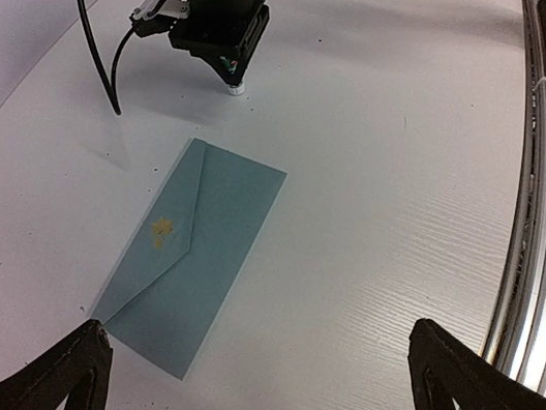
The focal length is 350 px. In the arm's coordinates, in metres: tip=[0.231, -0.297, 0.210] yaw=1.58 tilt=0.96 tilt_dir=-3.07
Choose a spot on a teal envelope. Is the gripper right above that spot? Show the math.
Teal envelope: at (160, 301)
Going straight down, the gripper lands at: (283, 346)
Offset right in the picture ≈ -0.113 m
Offset up in the picture ≈ 0.038 m
Picture right, in the arm's axes = (cos(yaw), sin(yaw)) = (cos(1.58), sin(1.58)) = (-0.009, 1.000)
Picture up, in the arm's axes = (-sin(yaw), cos(yaw)) = (-1.000, -0.009)
Move = offset right · picture right + offset up · picture up = -0.113 · (-0.009, 1.000) + 0.038 · (-1.000, -0.009) = (-0.037, -0.113) m
Target = tip + move = (0.231, -0.297) + (-0.037, -0.113) = (0.194, -0.410) m
Distance to move = √((-0.037)² + (-0.113)²) = 0.119 m
Lined up (within 0.02 m)? 0.119 ≥ 0.02, so no
